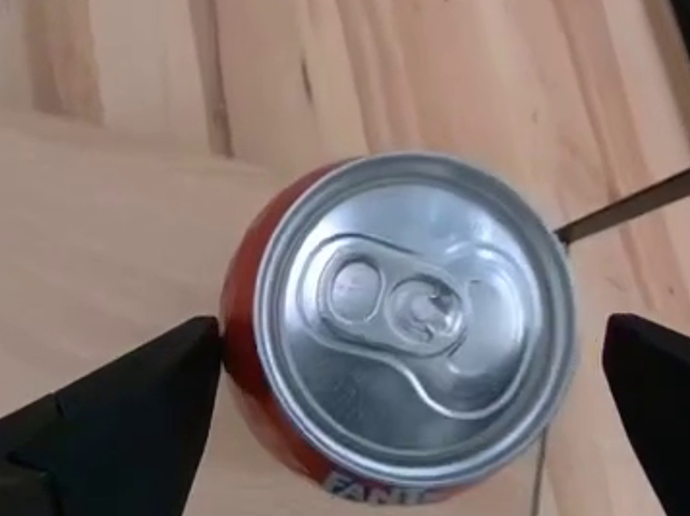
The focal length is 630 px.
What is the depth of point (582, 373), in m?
0.281
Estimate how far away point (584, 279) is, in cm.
29.1
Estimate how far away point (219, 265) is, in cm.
22.8
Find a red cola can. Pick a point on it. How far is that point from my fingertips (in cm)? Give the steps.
Where the fingertips would meet: at (420, 336), depth ≈ 10.9 cm
Red cola can: at (397, 312), depth ≈ 10.5 cm
Forward = object depth − fingertip depth = 10.5 − 10.9 = -0.4 cm
Right of the fingertips ≈ -0.4 cm
Down from the fingertips ≈ -0.5 cm
Straight-line distance = √(forward² + right² + down²) = √((-0.4)² + (-0.4)² + (-0.5)²) = 0.8 cm
